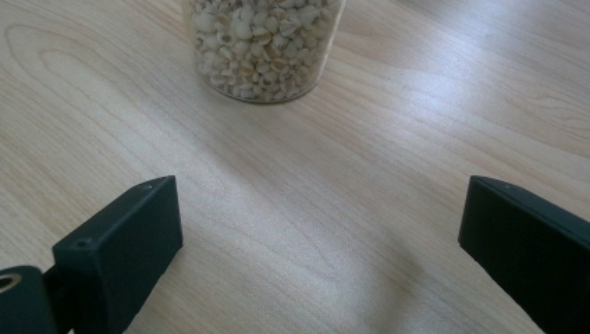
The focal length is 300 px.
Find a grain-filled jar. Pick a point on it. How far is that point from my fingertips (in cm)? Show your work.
Where the fingertips would meet: pixel (318, 190), depth ≈ 11.2 cm
Grain-filled jar: pixel (260, 39), depth ≈ 11.1 cm
Ahead = object depth − fingertip depth = 11.1 − 11.2 = -0.1 cm
Right of the fingertips ≈ -2.1 cm
Down from the fingertips ≈ -5.5 cm
Straight-line distance = √(ahead² + right² + down²) = √((-0.1)² + (-2.1)² + (-5.5)²) = 5.9 cm
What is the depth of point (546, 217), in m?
0.07
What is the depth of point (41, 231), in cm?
9.7
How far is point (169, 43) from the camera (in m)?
0.15
